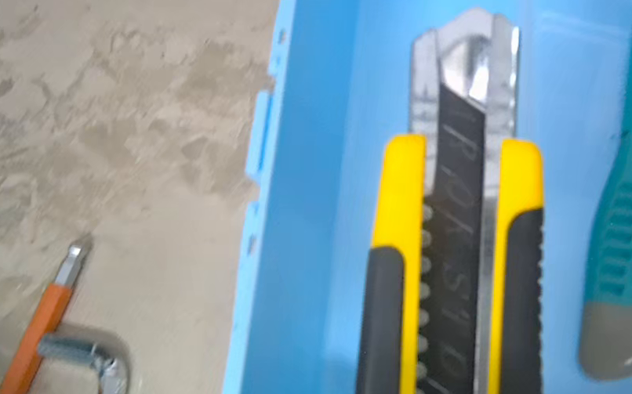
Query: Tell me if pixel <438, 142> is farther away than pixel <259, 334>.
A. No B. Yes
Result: A. No
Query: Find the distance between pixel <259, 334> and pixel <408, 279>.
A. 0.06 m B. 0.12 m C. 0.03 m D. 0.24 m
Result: B. 0.12 m
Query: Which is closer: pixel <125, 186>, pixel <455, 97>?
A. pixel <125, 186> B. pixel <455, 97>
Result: B. pixel <455, 97>
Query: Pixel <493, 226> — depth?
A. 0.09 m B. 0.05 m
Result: A. 0.09 m
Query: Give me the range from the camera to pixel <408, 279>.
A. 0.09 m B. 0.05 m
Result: A. 0.09 m
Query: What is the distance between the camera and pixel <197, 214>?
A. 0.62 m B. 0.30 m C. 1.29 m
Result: B. 0.30 m
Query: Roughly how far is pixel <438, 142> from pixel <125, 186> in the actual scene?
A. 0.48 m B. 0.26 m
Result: B. 0.26 m
